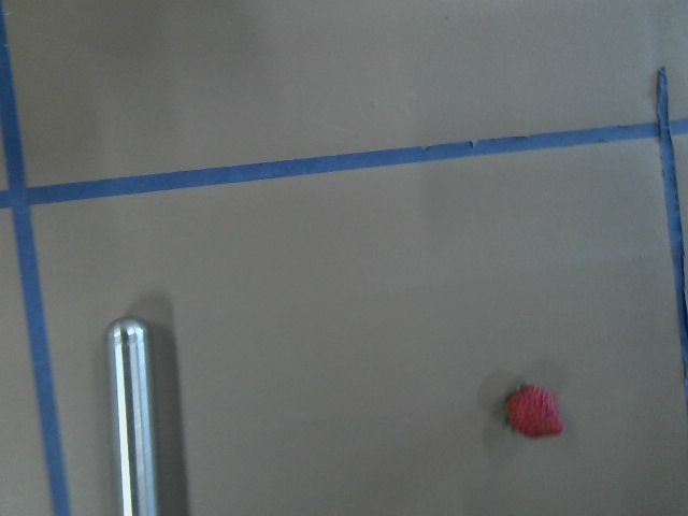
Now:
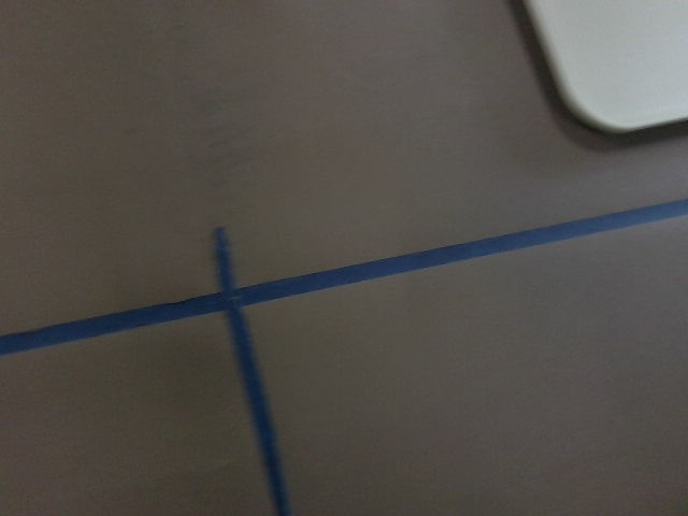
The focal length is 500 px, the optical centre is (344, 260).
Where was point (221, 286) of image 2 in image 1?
[658, 116]
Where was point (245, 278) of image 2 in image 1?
[676, 113]
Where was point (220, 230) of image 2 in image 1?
[663, 69]
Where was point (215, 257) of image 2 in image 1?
[657, 92]
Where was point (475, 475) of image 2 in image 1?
out of view
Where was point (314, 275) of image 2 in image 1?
out of view
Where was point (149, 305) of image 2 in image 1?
[607, 125]
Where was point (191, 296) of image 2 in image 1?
[637, 121]
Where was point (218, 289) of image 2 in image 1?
[655, 119]
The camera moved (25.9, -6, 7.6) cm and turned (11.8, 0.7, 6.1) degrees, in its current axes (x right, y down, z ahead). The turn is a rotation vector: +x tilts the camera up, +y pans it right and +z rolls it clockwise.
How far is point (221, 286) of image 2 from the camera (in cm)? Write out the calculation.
Match in image 1: (658, 116)
Lens distortion: small
With the camera's turn undone = (658, 116) rotated by (-11.8, -0.7, -6.1) degrees = (626, 193)
Disparity in x = 626 - 221 = 405 px
Pixels from centre = 626 - 344 = 282 px
Depth = (focal length * move right - pixels from centre * move ahead) / disparity = (500 * 25.9 - 282 * 7.6) / 405 = (12950 - 2143.2) / 405 = 10806.8 / 405 = 26.7 cm
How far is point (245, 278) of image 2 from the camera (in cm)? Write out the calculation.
Match in image 1: (676, 113)
Lens distortion: small
With the camera's turn undone = (676, 113) rotated by (-11.8, -0.7, -6.1) degrees = (642, 189)
Disparity in x = 642 - 245 = 397 px
Pixels from centre = 642 - 344 = 298 px
Depth = (focal length * move right - pixels from centre * move ahead) / disparity = (500 * 25.9 - 298 * 7.6) / 397 = (12950 - 2264.8) / 397 = 10685.2 / 397 = 26.9 cm
